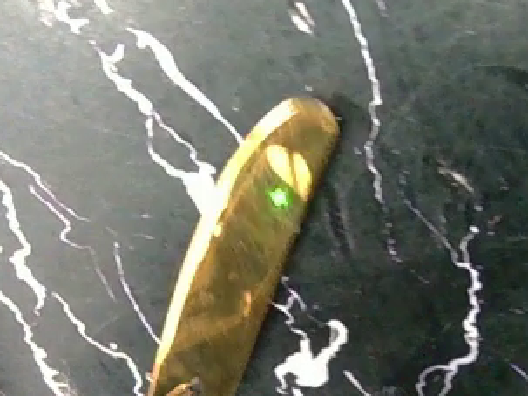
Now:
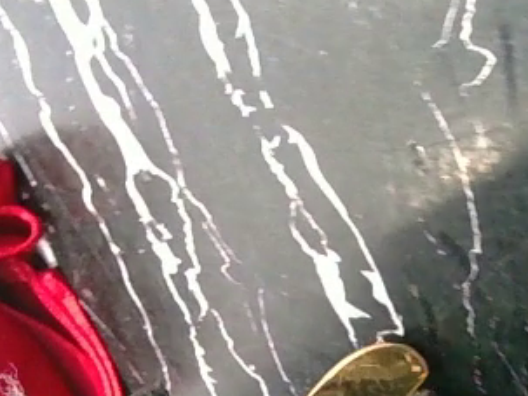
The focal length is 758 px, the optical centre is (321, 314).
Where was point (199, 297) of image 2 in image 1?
[33, 283]
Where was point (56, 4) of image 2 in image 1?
out of view
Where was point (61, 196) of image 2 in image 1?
out of view
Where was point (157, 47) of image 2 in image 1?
out of view
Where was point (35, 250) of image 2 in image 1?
out of view
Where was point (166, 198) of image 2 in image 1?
out of view
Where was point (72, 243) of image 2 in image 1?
out of view
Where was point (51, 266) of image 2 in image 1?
out of view
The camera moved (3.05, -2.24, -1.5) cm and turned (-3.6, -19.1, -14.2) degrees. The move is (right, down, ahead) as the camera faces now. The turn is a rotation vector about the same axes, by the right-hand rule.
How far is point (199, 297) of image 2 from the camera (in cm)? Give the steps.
Match in image 1: (33, 283)
Lens distortion: small
Corrected for the turn = (33, 283) rotated by (3.6, 19.1, 14.2) degrees = (316, 203)
Disparity in x = 316 - 199 = 117 px
Pixels from centre = 316 - 321 = -5 px
Depth = (focal length * move right - pixels from centre * move ahead) / disparity = (758 * 3.05 - (-5) * (-1.5)) / 117 = (2311.9 - 7.5) / 117 = 2304.4 / 117 = 19.7 cm
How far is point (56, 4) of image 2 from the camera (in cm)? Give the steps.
Match in image 1: out of view, so can't triangulate
Depth by eye: about 17.8 cm
